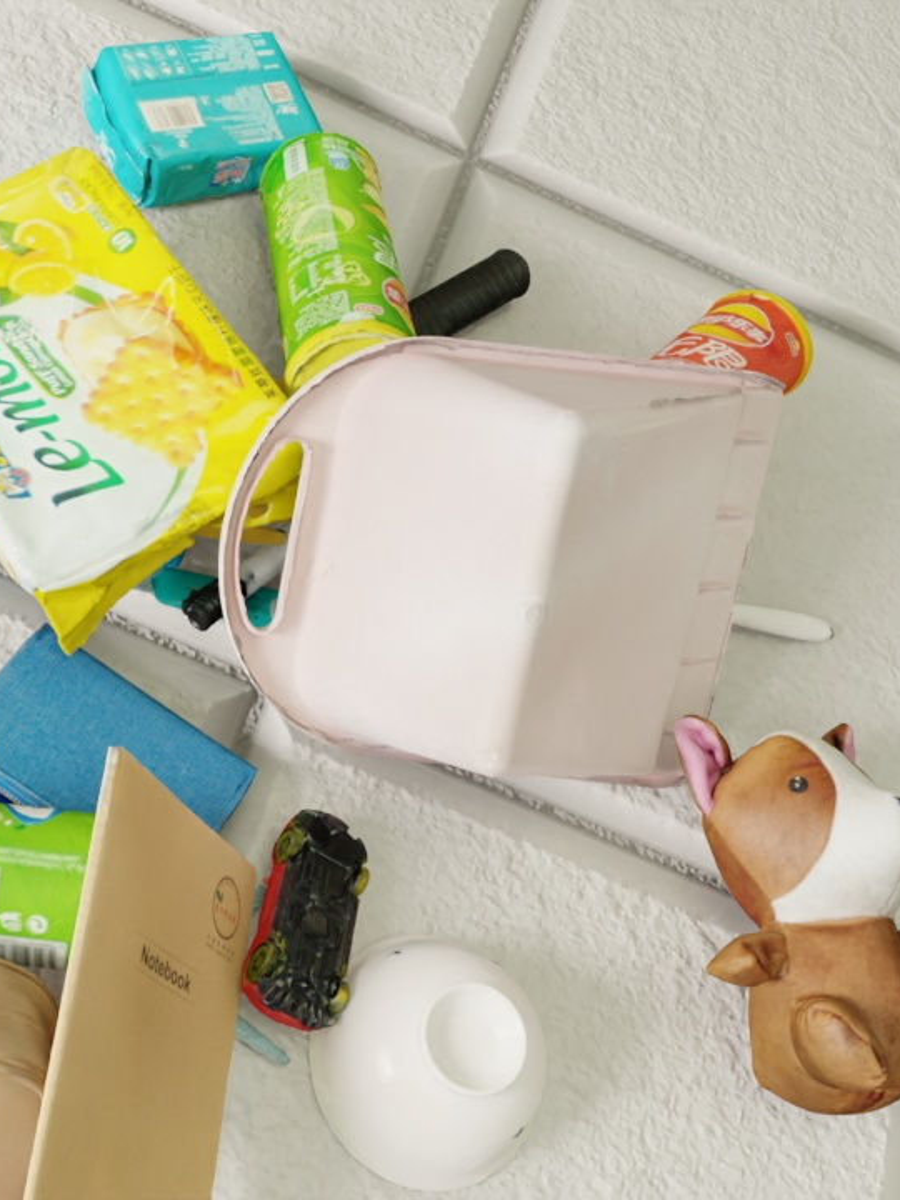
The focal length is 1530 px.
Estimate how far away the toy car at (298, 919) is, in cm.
72.6
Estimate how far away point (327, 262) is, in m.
0.783
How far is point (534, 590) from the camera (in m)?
0.683
